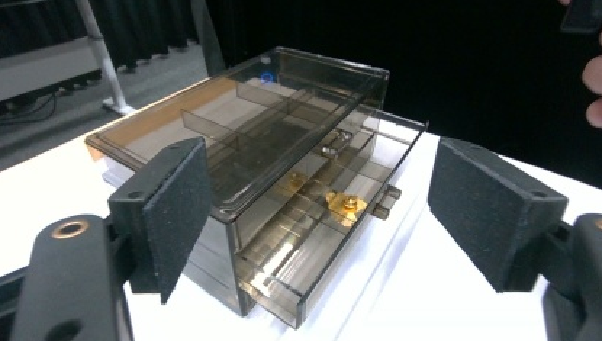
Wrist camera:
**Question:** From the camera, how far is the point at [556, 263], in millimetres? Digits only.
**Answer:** 80

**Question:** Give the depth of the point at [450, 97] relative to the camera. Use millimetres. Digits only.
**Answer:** 817

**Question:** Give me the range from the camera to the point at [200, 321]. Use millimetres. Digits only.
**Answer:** 222

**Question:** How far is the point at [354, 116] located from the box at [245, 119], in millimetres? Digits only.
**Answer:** 110

